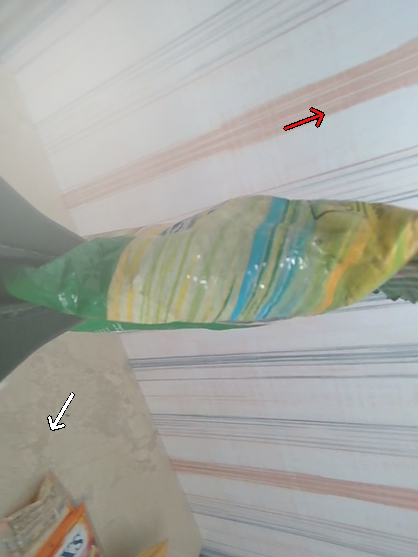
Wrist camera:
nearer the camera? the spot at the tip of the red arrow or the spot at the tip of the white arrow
the spot at the tip of the red arrow
